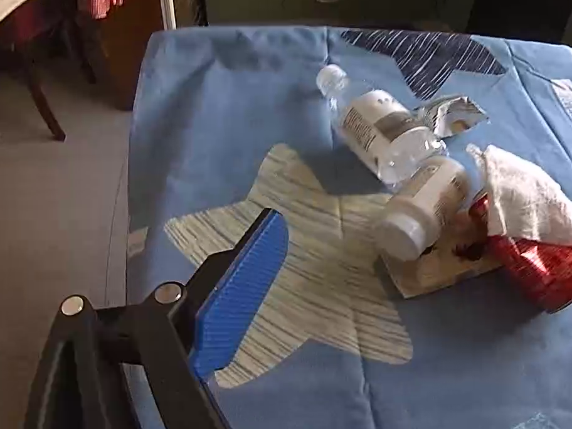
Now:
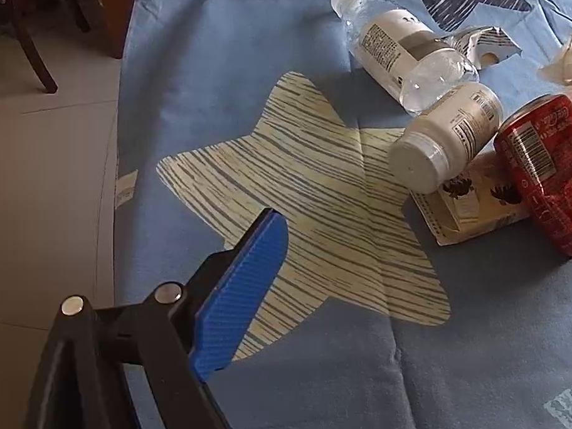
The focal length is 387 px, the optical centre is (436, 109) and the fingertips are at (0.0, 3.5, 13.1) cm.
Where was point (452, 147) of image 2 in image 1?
[427, 221]
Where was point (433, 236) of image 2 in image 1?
[398, 289]
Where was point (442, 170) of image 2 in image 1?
[420, 243]
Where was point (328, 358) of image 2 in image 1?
[306, 388]
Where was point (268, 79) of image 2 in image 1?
[260, 150]
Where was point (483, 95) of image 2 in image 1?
[451, 170]
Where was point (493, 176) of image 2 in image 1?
[457, 236]
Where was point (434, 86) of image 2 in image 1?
[406, 164]
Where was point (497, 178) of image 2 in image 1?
[459, 238]
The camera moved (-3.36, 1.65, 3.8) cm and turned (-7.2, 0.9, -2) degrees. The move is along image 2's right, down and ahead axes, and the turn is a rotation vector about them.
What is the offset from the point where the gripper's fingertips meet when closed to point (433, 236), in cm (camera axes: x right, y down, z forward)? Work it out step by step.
In image 1: (398, 289)
Lens distortion: too large to triangulate
Depth ~ 24.9 cm
Right of the camera ~ -0.2 cm
Down from the camera ~ 8.5 cm
From the fingertips = (right, down, depth) - fingertips = (-0.2, 8.5, 24.9) - (0.0, 3.5, 13.1) = (-0.2, 5.0, 11.8) cm
Would closing now pinch that exact spot? no
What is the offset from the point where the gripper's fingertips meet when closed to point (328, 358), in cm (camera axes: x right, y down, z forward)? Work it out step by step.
In image 1: (306, 388)
Lens distortion: too large to triangulate
Depth ~ 17.6 cm
Right of the camera ~ -6.0 cm
Down from the camera ~ 13.8 cm
From the fingertips = (right, down, depth) - fingertips = (-6.0, 13.8, 17.6) - (0.0, 3.5, 13.1) = (-6.0, 10.3, 4.5) cm
Would closing now pinch that exact spot? no
